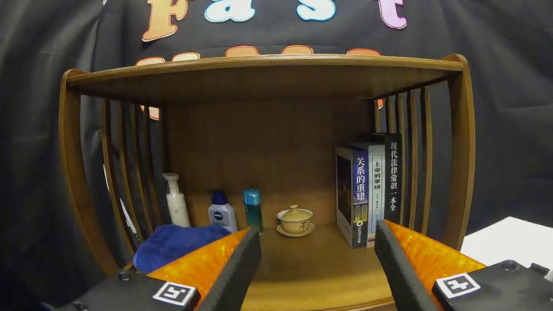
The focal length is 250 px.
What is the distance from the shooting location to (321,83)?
1.210 feet

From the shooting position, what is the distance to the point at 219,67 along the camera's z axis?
0.251 meters

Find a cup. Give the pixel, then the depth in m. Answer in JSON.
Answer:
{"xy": [296, 219], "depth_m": 0.540}

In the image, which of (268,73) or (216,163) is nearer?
(268,73)

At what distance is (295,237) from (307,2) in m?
1.085

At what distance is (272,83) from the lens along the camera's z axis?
1.168ft

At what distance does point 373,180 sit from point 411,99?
7.44 inches

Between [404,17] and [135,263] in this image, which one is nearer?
[135,263]

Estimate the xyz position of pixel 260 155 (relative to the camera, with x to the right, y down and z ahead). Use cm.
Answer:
(-3.8, 0.0, 60.7)

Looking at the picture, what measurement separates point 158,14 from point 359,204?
1185mm

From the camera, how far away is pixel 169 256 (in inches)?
14.91

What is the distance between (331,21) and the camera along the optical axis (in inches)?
37.85

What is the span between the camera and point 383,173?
1.453ft

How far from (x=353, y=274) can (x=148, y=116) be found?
1.806 ft

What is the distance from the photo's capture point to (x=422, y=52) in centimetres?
100.6

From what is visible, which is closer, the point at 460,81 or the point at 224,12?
the point at 460,81

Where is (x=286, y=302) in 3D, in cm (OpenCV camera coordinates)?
(0.4, 26.3, 32.7)

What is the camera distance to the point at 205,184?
615 millimetres
